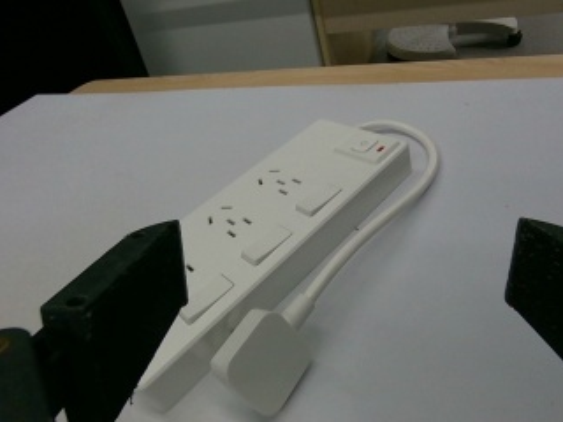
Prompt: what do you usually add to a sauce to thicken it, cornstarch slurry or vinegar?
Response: Cornstarch slurry.

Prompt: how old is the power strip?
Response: Can't tell from a photo.

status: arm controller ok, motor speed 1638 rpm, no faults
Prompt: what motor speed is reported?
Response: 1638 rpm

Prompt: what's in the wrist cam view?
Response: A white power strip with its cord and plug lies on a table, with dark gripper fingers at the left and right edges.

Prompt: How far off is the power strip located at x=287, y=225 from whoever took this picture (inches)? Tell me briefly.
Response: Approximately 9 inches.

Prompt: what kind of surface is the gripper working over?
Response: A white tabletop with a wood-coloured edge.

